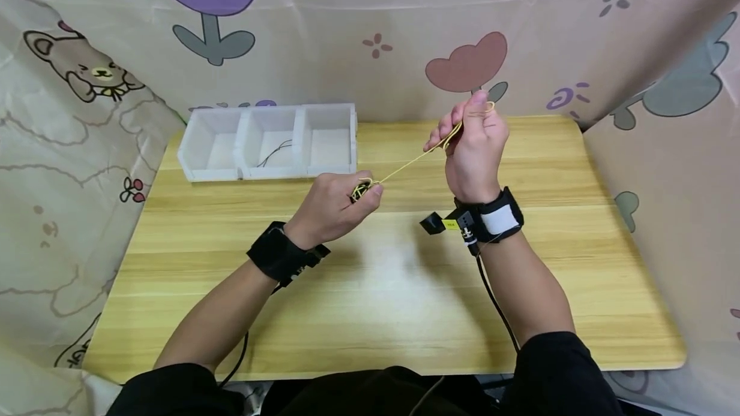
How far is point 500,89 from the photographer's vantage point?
59.5 cm

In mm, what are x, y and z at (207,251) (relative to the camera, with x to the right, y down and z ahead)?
(-322, 96, 544)

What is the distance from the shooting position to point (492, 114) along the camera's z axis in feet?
0.979

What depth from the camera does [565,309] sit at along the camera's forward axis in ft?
1.098

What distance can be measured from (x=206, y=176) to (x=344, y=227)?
426 mm

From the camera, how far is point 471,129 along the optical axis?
0.942 ft

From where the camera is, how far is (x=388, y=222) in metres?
0.560

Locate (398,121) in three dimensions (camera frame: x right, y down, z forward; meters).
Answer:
(0.073, -0.240, 0.686)

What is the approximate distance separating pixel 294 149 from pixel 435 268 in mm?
387

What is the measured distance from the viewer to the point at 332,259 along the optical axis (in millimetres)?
539

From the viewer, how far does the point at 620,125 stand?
525 mm

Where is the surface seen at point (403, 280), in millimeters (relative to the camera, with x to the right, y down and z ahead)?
(63, 149, 507)

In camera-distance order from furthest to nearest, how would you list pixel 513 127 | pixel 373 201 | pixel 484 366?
pixel 513 127, pixel 484 366, pixel 373 201

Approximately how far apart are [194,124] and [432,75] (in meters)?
0.517

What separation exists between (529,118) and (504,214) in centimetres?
49.6

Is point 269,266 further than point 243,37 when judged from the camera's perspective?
No

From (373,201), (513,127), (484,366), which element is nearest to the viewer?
(373,201)

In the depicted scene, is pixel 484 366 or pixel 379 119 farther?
pixel 379 119

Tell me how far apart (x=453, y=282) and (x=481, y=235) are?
21.0 cm

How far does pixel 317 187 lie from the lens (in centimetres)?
31.3

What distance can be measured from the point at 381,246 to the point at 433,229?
0.202 meters

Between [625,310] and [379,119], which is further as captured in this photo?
[379,119]

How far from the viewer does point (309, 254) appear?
33.5cm
